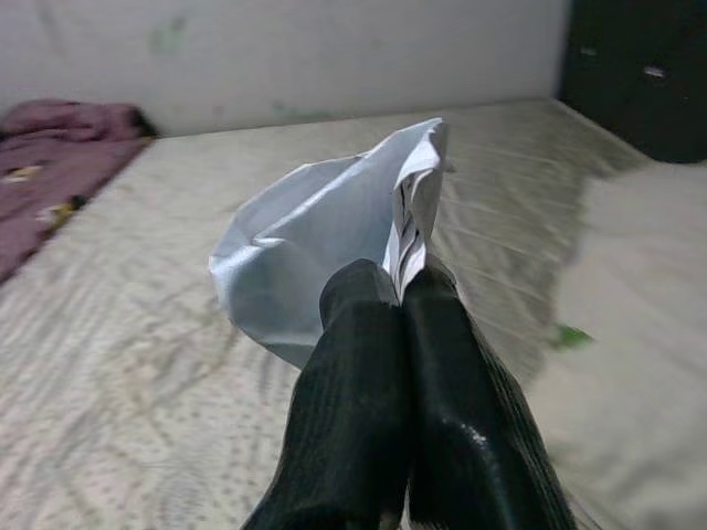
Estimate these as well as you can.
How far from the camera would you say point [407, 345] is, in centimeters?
I'd estimate 6.8 cm.
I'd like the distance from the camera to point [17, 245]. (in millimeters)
Looks like 860 mm.
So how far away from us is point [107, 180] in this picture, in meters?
Roughly 1.114 m from the viewpoint.
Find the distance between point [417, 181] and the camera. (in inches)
I'd say 3.8 in.
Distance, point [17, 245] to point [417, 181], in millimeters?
1011 mm or so.
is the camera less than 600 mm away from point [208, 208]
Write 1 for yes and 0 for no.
0
